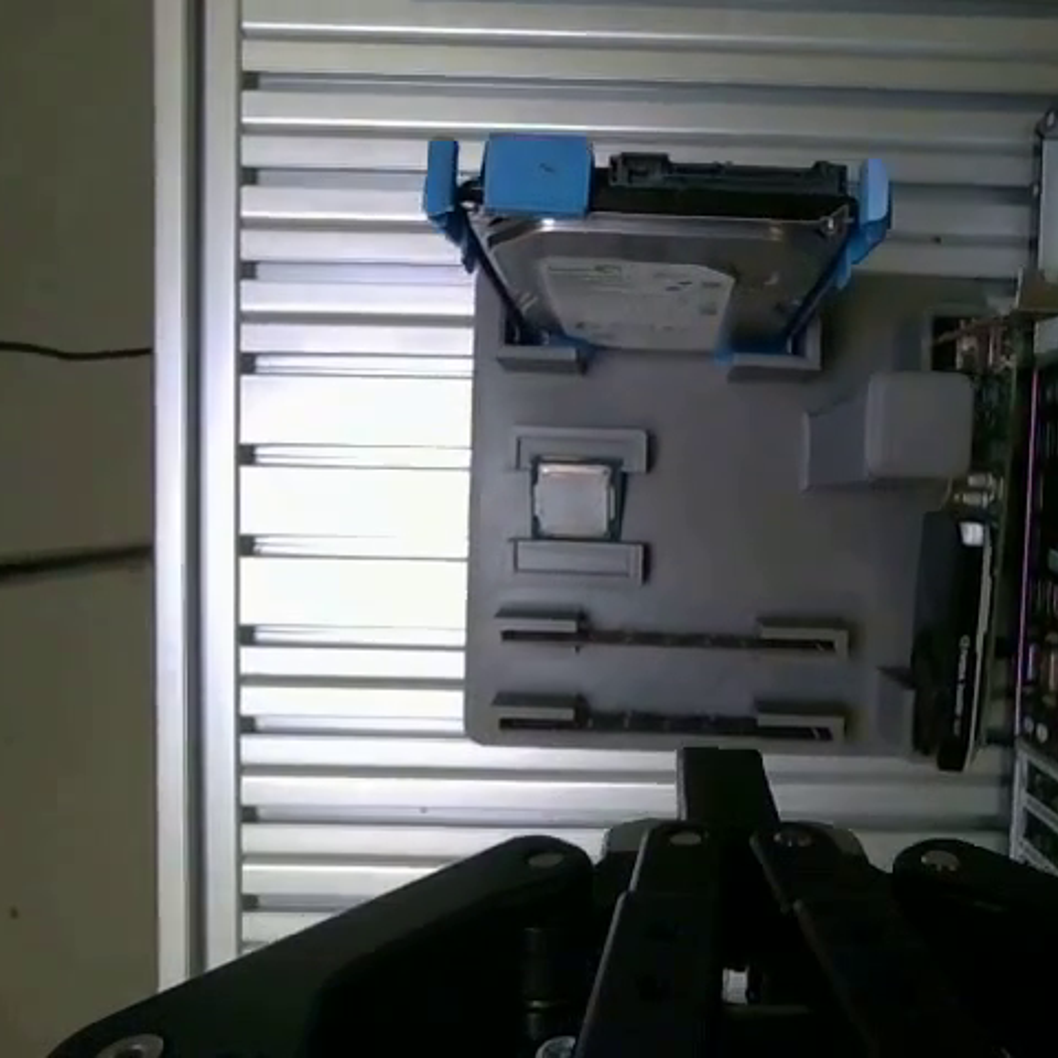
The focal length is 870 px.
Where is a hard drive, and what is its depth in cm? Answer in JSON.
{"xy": [640, 252], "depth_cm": 24.0}
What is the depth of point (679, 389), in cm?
36.7
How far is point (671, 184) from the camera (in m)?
0.220
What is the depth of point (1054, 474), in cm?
34.4
